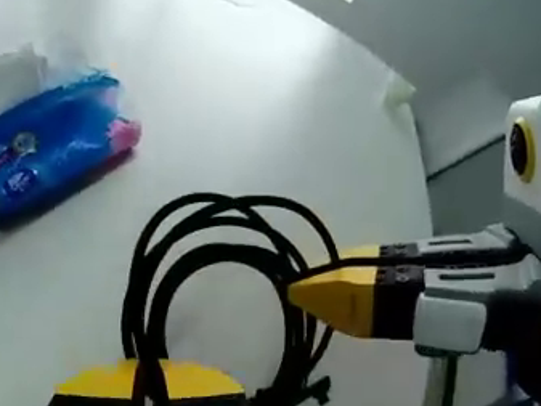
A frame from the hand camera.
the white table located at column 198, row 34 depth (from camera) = 455 mm
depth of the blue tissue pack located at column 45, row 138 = 188 mm
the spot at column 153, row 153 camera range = 263 mm
